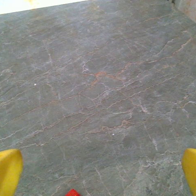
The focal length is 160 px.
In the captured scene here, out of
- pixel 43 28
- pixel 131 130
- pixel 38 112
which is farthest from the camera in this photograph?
pixel 43 28

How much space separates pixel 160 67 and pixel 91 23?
0.560 feet

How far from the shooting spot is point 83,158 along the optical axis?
0.156m

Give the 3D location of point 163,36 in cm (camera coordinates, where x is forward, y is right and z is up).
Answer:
(27.1, 11.4, 10.6)

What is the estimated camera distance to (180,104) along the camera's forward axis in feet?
0.607

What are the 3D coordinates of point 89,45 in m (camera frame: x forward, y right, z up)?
(0.270, -0.013, 0.090)

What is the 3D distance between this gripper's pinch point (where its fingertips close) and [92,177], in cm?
6.4

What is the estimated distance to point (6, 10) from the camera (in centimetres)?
36.7

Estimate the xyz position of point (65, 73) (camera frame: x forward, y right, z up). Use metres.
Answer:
(0.231, -0.046, 0.036)

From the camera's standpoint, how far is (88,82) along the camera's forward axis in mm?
217

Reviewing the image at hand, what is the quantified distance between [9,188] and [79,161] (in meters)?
0.077

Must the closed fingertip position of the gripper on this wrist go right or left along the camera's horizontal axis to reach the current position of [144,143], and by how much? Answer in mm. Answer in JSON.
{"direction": "right", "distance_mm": 44}

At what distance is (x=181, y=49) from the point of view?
24.7cm

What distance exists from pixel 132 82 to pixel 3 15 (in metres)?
0.348

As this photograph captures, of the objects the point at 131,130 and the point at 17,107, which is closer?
the point at 131,130

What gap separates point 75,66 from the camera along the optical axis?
238 millimetres

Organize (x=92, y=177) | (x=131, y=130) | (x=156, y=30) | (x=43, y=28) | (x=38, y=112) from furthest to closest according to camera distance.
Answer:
1. (x=43, y=28)
2. (x=156, y=30)
3. (x=38, y=112)
4. (x=131, y=130)
5. (x=92, y=177)

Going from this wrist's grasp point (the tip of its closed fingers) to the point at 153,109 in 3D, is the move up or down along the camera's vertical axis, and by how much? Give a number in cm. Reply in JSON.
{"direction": "up", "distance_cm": 2.1}

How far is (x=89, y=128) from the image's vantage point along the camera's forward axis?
17.5 cm

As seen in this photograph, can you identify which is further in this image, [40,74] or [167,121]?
[40,74]

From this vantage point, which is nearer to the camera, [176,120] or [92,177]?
[92,177]

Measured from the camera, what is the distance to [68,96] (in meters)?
0.204

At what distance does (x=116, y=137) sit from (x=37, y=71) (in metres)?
0.154

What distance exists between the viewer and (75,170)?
15.0 cm

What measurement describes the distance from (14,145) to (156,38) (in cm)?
26.1

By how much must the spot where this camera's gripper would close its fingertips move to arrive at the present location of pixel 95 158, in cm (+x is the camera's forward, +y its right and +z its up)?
(6.1, -0.5, -2.4)

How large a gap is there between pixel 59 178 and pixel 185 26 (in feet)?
1.044
